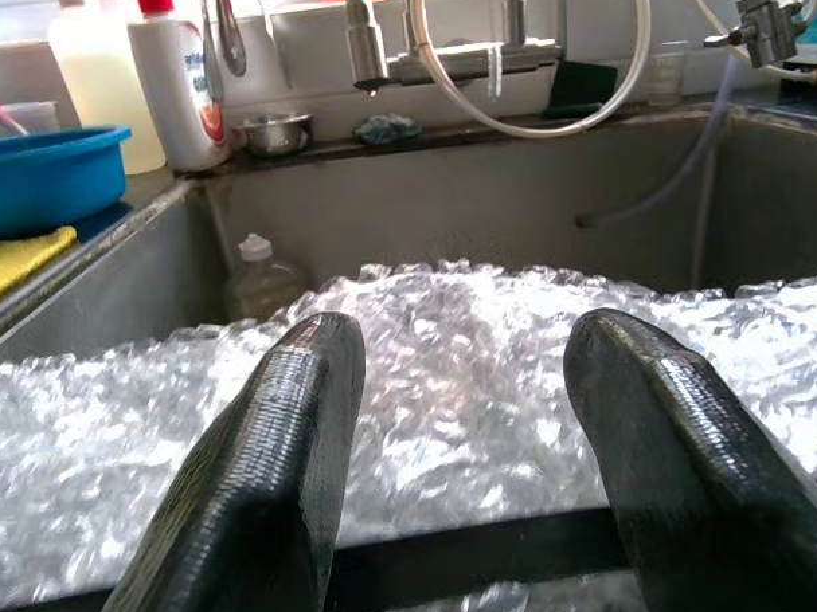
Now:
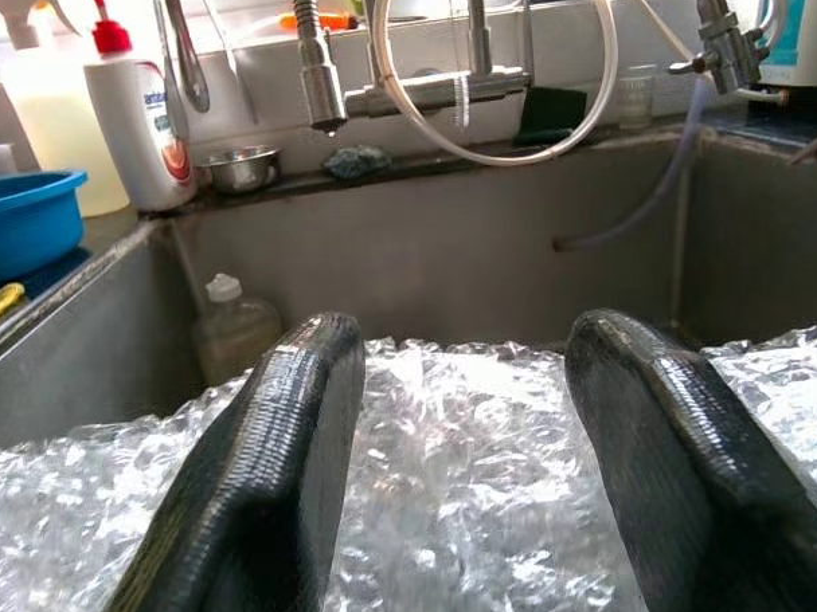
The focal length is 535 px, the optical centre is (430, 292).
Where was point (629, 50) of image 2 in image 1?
[662, 26]
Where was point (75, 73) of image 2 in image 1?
[119, 32]
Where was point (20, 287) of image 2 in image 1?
[73, 231]
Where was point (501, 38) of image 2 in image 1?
[536, 10]
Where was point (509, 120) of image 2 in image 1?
[539, 93]
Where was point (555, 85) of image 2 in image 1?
[586, 60]
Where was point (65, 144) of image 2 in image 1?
[106, 103]
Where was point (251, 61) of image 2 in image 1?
[288, 26]
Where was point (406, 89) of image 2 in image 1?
[440, 58]
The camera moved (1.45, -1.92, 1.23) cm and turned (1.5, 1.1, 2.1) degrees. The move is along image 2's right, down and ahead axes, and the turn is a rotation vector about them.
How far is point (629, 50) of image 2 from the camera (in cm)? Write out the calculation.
Same point in image 1: (662, 26)
Lens distortion: small
Corrected for the turn = (662, 26) rotated by (-1.5, -1.1, -2.1) degrees = (638, 37)
Disparity in y = 37 - 50 = -13 px
Pixels from centre = 37 - 292 = -255 px
Depth = (focal length * move down - pixels from centre * move ahead) / disparity = (535 * (-1.92) - (-255) * 1.23) / (-13) = (-1027.2 - (-313.65)) / (-13) = -713.55 / (-13) = 54.9 cm
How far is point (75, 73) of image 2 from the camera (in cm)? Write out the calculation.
Same point in image 1: (119, 32)
Lens distortion: small
Corrected for the turn = (119, 32) rotated by (-1.5, -1.1, -2.1) degrees = (100, 58)
Disparity in x = 100 - 75 = 25 px
Pixels from centre = 100 - 430 = -330 px
Depth = (focal length * move right - pixels from centre * move ahead) / disparity = (535 * 1.45 - (-330) * 1.23) / 25 = (775.75 - (-405.9)) / 25 = 1181.65 / 25 = 47.3 cm
